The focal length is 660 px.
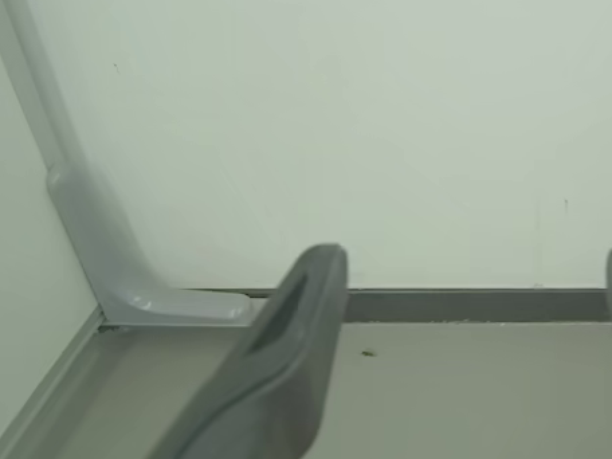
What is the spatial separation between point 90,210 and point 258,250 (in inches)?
6.72

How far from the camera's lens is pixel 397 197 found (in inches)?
26.75

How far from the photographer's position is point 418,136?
636 mm

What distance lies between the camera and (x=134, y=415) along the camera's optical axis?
0.73 metres

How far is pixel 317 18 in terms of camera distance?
0.59 metres

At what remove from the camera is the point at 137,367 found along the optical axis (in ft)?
2.59

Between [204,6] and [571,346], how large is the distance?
51.6 cm

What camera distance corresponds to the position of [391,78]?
609 millimetres

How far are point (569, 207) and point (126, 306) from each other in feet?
1.58

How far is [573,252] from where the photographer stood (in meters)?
0.67

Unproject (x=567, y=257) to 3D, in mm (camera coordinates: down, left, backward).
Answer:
(30, -286, -676)

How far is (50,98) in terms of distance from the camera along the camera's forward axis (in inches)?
27.30

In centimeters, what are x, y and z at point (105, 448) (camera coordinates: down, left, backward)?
(21.8, 19.3, -69.8)

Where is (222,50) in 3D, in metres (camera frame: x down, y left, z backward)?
(-0.165, 0.073, -0.633)

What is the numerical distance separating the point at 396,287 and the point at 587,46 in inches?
13.47

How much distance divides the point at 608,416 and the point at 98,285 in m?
0.55

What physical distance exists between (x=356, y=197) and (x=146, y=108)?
0.22 metres

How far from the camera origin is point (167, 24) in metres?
0.63
